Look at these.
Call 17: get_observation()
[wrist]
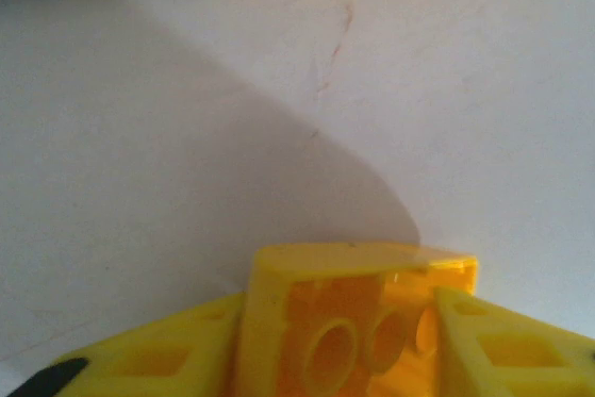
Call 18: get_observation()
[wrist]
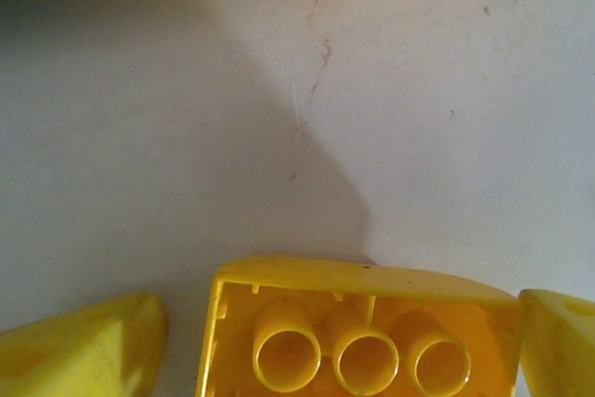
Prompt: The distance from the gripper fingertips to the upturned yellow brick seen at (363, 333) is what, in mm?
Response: 14 mm

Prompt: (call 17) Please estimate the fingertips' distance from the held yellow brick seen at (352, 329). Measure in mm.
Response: 17 mm

